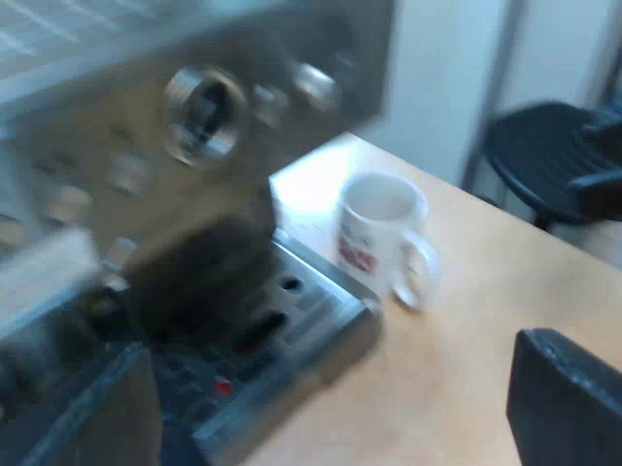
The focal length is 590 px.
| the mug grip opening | 0.086 m. |
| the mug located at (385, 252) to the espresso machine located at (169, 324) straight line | 0.199 m. |
